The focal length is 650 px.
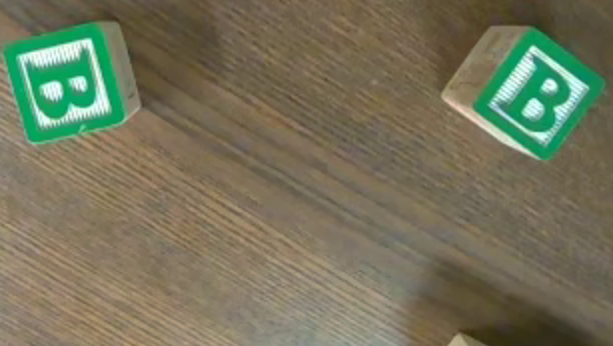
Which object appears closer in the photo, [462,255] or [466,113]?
[466,113]

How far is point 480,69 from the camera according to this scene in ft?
0.68

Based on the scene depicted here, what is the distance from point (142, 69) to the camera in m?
0.21

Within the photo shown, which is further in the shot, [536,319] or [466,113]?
[536,319]

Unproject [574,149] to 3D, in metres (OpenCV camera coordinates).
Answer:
(0.094, -0.009, 0.234)

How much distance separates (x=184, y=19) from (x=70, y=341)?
0.12 m

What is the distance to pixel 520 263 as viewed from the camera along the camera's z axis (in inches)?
9.49

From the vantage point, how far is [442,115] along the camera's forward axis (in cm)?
22.7

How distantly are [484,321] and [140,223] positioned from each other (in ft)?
0.42

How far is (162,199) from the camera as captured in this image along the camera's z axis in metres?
0.22

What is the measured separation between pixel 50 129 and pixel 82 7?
48 mm

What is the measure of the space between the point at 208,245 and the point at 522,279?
11.4 centimetres

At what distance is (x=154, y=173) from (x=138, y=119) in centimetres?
1.9

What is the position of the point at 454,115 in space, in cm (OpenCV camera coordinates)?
(5.1, -2.0, 22.7)

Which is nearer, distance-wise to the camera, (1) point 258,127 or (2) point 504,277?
(1) point 258,127

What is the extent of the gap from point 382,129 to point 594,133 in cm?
7.5

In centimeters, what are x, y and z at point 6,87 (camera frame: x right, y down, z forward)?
(-10.1, -2.9, 21.1)

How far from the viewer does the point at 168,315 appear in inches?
9.17

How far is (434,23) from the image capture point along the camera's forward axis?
22.0 centimetres

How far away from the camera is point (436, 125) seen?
227mm

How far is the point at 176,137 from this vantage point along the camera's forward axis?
22.0 cm
